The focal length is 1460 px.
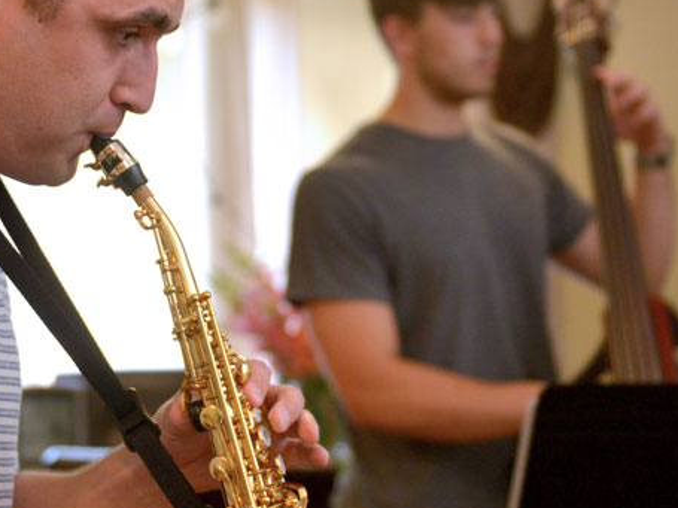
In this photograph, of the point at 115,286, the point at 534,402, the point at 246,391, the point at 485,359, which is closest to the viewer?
the point at 246,391

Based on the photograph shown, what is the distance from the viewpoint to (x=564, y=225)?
9.36 ft

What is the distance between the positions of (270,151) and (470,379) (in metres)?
2.87

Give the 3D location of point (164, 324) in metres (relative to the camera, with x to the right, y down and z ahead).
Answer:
(-0.63, 0.25, 5.20)

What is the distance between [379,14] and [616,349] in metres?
0.75

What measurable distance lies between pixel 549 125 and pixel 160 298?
1534 millimetres

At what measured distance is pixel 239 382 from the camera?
1473 millimetres

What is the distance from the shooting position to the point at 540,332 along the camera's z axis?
8.85 feet

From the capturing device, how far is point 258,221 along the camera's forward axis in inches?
208

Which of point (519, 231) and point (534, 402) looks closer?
point (534, 402)

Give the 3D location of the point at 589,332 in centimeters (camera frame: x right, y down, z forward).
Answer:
(94, 30, 553)

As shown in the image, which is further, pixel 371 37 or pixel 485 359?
pixel 371 37

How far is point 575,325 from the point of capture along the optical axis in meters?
5.52

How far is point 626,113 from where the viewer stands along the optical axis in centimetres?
275

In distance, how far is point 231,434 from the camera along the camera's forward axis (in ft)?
4.78

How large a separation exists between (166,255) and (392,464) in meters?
1.10

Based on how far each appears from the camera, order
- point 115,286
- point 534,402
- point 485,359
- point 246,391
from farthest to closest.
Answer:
1. point 115,286
2. point 485,359
3. point 534,402
4. point 246,391

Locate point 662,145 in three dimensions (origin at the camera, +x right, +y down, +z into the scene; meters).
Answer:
(0.62, -0.21, 2.85)

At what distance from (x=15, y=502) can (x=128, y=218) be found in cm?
354

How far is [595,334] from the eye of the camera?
18.2ft

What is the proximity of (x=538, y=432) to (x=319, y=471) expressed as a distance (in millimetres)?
812

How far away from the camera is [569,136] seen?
5.48 meters

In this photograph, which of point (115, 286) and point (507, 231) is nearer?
point (507, 231)
